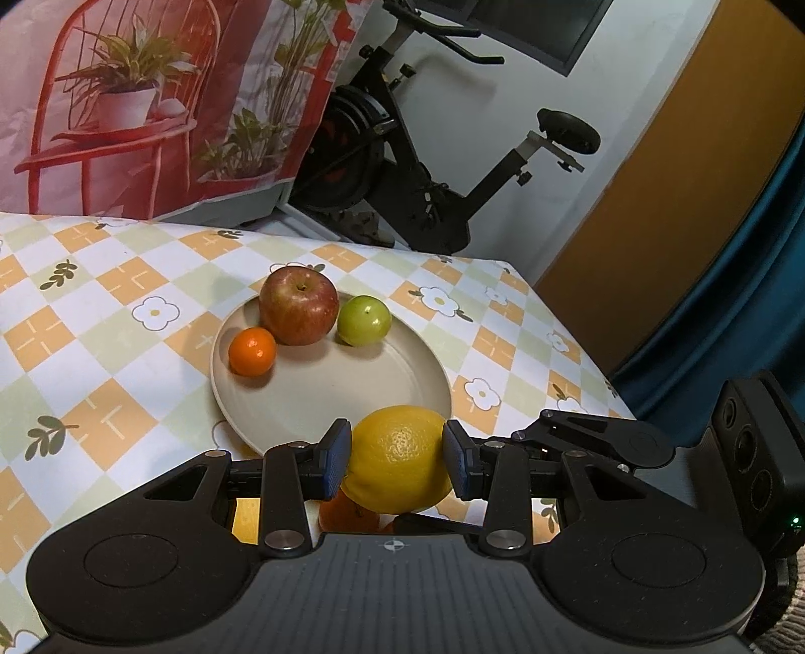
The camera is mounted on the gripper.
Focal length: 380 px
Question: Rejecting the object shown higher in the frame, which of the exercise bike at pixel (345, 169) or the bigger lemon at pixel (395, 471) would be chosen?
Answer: the bigger lemon

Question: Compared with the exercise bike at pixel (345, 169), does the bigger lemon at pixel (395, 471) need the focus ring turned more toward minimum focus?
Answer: yes

